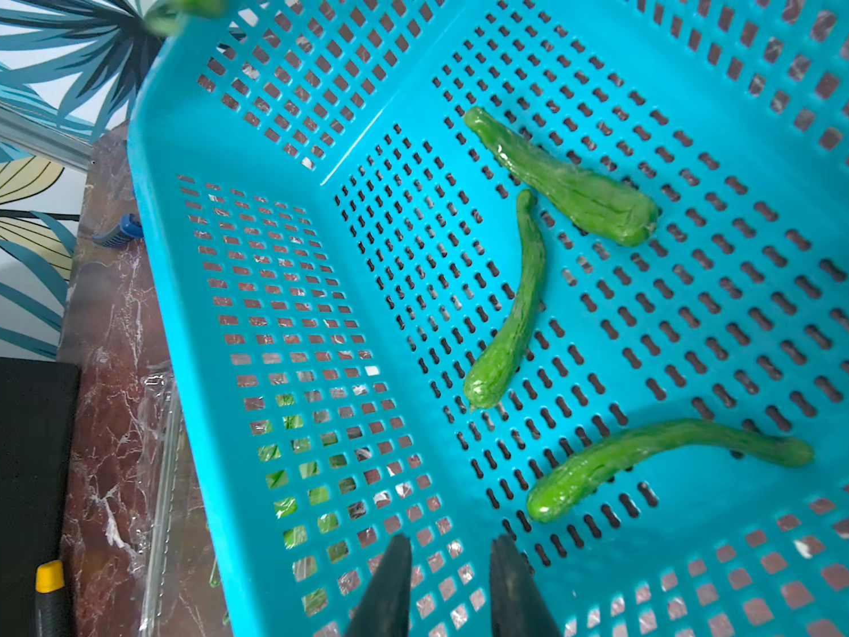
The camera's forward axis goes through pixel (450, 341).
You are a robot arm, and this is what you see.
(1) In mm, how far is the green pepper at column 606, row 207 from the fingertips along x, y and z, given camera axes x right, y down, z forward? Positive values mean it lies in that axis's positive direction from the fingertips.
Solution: [70, -103, 73]
